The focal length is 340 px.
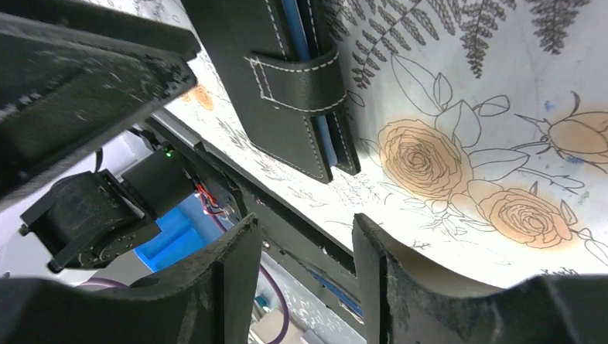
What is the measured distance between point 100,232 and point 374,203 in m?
0.26

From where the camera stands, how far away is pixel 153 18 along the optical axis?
0.731 ft

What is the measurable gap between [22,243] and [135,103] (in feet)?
0.91

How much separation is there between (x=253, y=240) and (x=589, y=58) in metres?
0.11

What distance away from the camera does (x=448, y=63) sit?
9.9 cm

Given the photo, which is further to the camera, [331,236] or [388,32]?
[331,236]

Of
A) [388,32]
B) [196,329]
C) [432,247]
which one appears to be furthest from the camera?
[432,247]

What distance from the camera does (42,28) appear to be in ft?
0.34

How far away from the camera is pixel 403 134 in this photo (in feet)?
0.43

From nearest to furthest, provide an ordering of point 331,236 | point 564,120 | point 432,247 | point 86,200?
point 564,120 → point 432,247 → point 331,236 → point 86,200

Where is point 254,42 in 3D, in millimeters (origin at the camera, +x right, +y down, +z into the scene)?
(-18, -48, 124)

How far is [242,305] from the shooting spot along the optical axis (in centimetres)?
10.8

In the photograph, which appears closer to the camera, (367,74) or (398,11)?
(398,11)

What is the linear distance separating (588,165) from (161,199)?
0.35 meters

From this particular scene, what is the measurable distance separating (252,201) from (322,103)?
0.690ft

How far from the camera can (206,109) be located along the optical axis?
0.843 feet

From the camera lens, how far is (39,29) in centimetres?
10.5

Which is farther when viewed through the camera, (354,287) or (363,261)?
(354,287)

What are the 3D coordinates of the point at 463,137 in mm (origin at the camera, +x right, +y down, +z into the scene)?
(53, -12, 111)

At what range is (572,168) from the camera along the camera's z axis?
0.09m

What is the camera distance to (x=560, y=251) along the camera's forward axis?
112 millimetres

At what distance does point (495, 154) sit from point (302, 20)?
7.7 cm

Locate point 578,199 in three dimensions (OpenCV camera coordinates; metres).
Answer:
(0.081, 0.008, 0.096)
